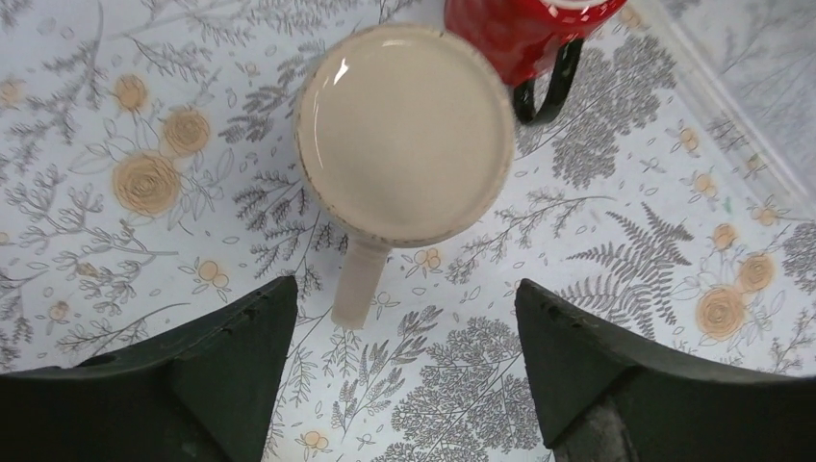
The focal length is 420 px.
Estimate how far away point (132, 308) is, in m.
0.26
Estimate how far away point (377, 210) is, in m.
0.14
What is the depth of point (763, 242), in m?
0.31
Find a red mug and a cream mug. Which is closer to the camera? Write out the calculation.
Red mug: at (528, 34), depth ≈ 21.0 cm
Cream mug: at (403, 122), depth ≈ 13.5 cm
Depths: 13.5 < 21.0
Closer to the camera: cream mug
